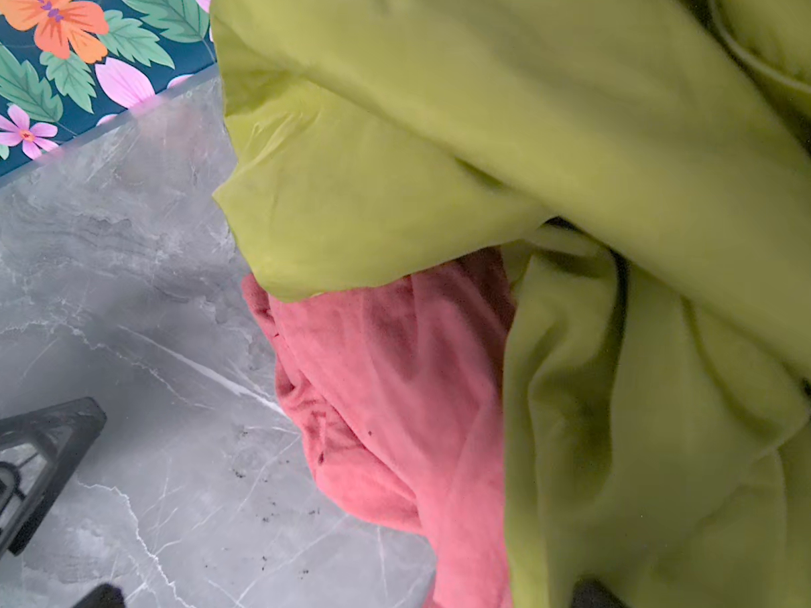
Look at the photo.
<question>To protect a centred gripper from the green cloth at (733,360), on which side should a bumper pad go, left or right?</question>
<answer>right</answer>
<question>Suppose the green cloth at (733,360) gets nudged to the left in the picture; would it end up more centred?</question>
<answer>yes</answer>
